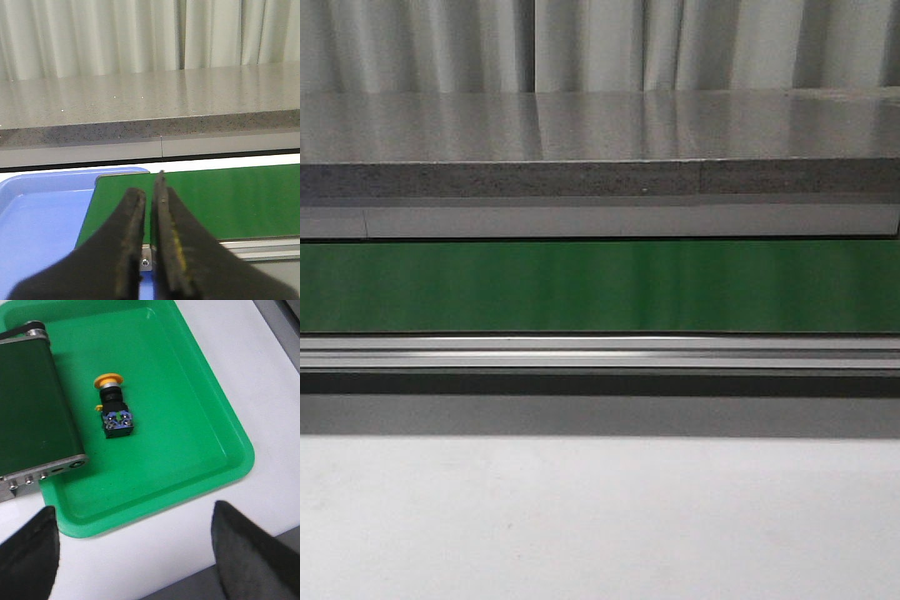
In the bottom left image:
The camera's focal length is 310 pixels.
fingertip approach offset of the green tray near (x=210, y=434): 30.5 centimeters.
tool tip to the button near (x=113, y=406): 27.2 centimeters.
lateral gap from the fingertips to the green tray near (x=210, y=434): 10.1 centimeters right.
